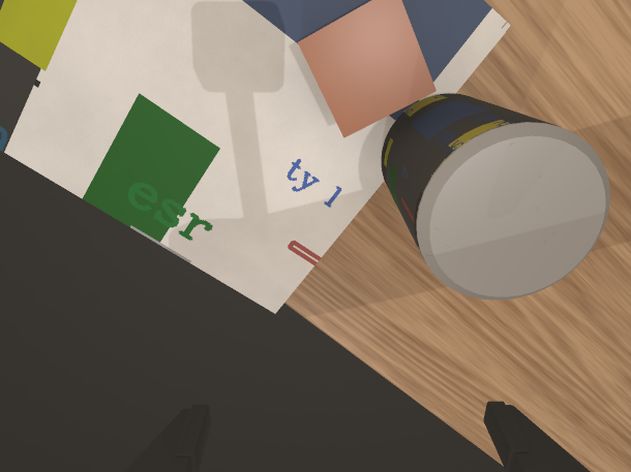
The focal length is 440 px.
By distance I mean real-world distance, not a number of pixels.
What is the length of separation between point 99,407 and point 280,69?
1.59m

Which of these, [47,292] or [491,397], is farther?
[47,292]

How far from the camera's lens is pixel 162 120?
0.26 m

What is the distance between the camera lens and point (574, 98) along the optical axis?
25.4 cm

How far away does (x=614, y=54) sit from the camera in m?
0.24

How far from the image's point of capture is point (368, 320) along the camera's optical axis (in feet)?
1.04

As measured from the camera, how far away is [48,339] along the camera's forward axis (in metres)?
1.38

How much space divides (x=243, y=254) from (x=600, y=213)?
8.03 inches

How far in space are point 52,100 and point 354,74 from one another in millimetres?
179

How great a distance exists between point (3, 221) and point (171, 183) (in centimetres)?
122.0

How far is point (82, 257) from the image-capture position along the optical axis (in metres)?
1.26

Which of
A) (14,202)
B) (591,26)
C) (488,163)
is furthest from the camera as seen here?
(14,202)

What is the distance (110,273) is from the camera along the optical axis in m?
1.28

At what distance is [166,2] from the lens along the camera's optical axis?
0.767 ft

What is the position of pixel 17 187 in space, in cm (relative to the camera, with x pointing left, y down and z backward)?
(80.3, -13.1, -117.4)

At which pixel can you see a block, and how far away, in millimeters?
(368, 63), 201 millimeters

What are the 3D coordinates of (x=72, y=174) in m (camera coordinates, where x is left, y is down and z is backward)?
(0.151, -0.039, -0.272)

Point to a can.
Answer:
(493, 194)

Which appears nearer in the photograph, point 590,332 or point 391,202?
point 391,202
